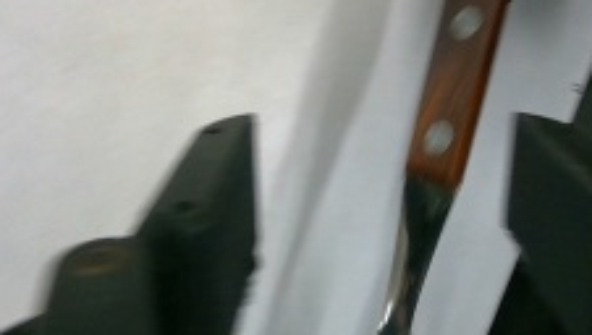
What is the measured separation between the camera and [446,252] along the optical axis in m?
0.176

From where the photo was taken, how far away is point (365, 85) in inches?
6.51

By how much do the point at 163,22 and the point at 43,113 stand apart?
4.0 cm

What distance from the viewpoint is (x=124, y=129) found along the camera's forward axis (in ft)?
0.526

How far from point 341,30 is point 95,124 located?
0.241 ft

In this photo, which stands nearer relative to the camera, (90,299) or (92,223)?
(90,299)

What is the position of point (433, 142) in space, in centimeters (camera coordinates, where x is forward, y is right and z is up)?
(13.2, 3.3, 0.6)

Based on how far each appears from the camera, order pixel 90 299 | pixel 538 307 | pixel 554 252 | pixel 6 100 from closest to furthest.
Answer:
pixel 90 299 → pixel 554 252 → pixel 6 100 → pixel 538 307

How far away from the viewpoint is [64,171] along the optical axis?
0.160 metres

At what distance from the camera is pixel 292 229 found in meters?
0.169

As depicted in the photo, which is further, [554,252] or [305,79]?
[305,79]

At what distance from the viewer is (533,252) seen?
94 mm

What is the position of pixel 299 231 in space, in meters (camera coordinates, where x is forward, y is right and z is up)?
(0.170, 0.002, -0.018)

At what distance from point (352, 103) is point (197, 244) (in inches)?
3.99

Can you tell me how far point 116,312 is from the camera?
0.201 feet

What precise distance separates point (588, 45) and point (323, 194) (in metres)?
0.096

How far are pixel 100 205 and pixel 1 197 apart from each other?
26mm

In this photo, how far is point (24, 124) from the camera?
157mm

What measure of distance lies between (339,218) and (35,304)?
0.087 m

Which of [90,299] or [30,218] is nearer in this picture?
[90,299]

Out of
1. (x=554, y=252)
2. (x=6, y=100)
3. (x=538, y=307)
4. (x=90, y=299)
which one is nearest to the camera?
(x=90, y=299)

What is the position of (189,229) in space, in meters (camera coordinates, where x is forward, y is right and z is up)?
(0.073, -0.013, -0.007)

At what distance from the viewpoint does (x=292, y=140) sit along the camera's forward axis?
0.543 feet
